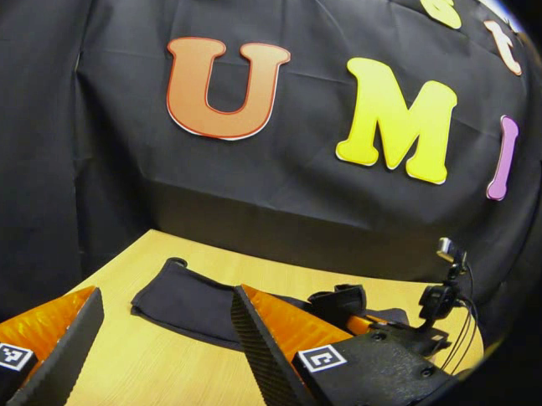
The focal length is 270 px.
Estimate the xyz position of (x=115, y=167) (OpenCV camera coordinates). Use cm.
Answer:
(-45.0, -11.9, 67.8)

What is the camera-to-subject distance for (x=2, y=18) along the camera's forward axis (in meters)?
0.255

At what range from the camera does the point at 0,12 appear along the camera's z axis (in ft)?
0.786

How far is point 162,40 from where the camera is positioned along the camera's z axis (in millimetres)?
601

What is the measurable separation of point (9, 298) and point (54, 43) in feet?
3.037

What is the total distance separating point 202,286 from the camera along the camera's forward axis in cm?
53.0

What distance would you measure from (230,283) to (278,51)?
0.660 metres

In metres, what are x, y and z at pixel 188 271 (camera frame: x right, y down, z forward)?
(-0.174, 0.177, 0.560)

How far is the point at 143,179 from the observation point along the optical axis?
2.215 ft

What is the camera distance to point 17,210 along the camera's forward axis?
481 mm

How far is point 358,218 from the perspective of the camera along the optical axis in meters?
0.694

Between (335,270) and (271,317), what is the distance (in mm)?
710

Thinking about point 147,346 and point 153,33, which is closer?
point 147,346

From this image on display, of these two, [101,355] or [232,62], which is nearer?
[101,355]

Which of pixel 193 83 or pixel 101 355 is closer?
pixel 101 355

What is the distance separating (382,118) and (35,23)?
3.250ft

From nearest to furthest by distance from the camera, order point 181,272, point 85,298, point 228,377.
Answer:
point 85,298 → point 228,377 → point 181,272

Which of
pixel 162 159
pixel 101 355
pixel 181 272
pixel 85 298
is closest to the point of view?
pixel 85 298

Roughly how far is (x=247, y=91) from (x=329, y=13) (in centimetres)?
37.5

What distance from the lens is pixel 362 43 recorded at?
582mm

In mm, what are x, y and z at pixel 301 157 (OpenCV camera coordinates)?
(81, -124, 661)

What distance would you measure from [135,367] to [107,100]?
2.421 ft

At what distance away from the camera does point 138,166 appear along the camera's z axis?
0.662 metres
